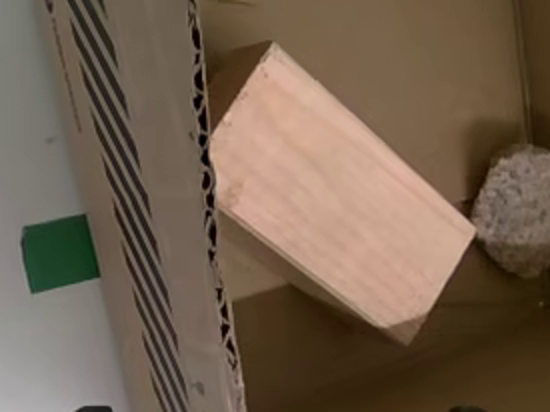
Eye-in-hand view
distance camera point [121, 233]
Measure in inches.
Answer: 11.0 inches
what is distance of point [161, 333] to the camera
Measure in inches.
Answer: 10.6 inches
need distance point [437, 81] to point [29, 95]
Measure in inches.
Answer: 7.7 inches
